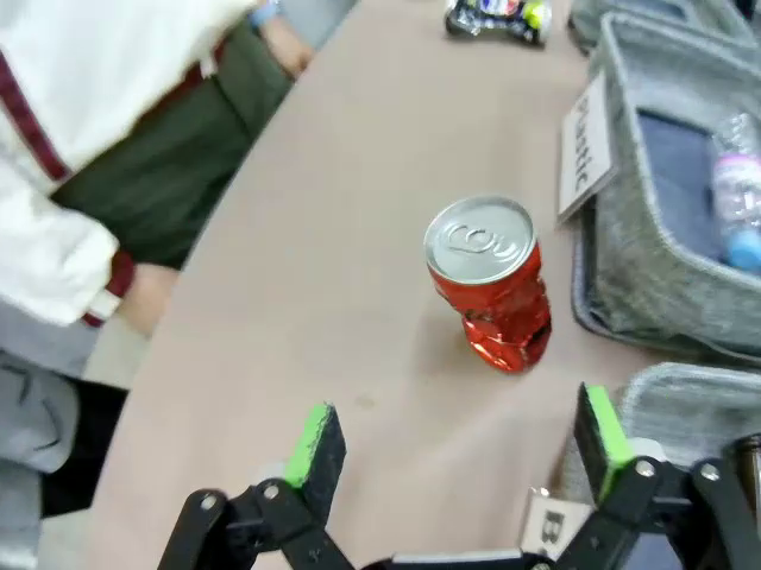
The width of the red can is 4.5 centimeters.
The depth of the red can is 17.5 centimeters.
